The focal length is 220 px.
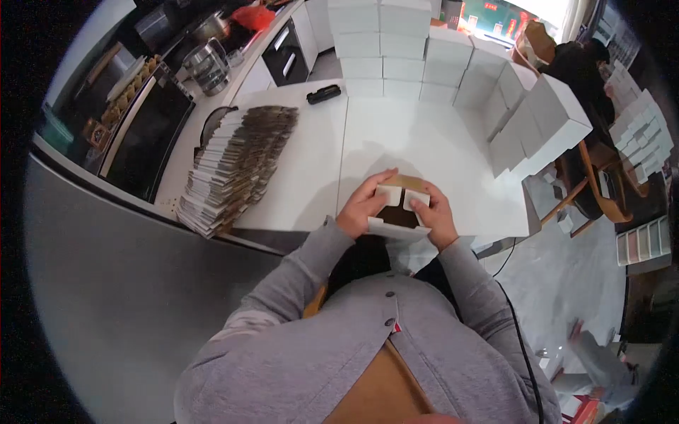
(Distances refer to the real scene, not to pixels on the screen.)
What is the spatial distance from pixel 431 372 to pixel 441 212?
30.3 cm

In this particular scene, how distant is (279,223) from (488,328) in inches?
21.44

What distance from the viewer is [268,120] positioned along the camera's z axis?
47.8 cm

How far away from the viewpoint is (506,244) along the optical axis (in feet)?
2.466

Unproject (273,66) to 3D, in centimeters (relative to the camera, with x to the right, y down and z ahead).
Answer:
(-52.4, -94.1, 106.1)

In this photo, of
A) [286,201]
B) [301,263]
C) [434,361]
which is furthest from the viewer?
[286,201]

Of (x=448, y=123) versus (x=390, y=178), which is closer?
(x=390, y=178)

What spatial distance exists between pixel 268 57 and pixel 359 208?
1.215m

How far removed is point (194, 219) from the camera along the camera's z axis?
16.39 inches

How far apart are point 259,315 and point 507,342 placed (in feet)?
1.549

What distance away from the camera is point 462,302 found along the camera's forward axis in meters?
0.385

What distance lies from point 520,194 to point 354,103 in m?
0.569

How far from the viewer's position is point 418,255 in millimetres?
1328

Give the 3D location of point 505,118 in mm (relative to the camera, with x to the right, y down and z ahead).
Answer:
(383, -249, 416)

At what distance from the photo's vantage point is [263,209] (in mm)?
549

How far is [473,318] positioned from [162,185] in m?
1.032

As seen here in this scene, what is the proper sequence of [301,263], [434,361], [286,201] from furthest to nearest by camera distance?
[286,201] > [301,263] > [434,361]

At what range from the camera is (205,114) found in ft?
2.142

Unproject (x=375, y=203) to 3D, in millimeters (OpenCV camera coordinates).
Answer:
(37, -24, 413)

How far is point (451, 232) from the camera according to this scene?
0.408m

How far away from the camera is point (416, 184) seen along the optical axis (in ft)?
1.422

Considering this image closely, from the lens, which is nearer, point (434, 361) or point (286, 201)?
point (434, 361)
